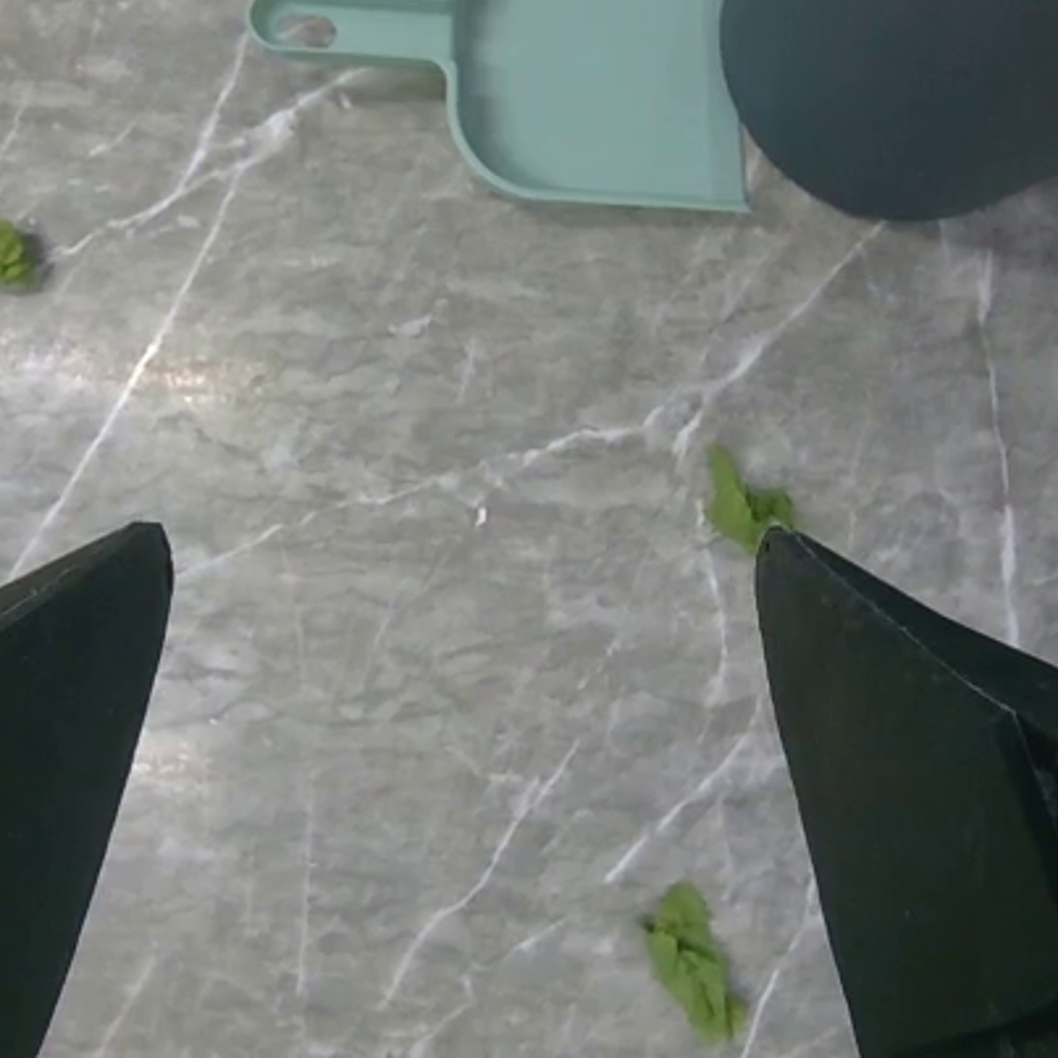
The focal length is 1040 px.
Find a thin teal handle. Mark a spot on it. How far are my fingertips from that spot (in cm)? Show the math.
Where the fingertips would meet: pixel (458, 551), depth ≈ 14.9 cm
Thin teal handle: pixel (374, 27), depth ≈ 43.9 cm
Ahead = object depth - fingertip depth = 43.9 - 14.9 = 29.0 cm
Right of the fingertips ≈ -4.6 cm
Down from the fingertips ≈ -18.7 cm
Distance = sqrt(ahead^2 + right^2 + down^2) = sqrt(29.0^2 + (-4.6)^2 + (-18.7)^2) = 34.8 cm
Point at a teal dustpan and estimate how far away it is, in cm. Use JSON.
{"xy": [571, 32], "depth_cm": 44.5}
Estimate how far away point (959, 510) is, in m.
0.43
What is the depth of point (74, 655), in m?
0.12
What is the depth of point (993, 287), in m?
0.44
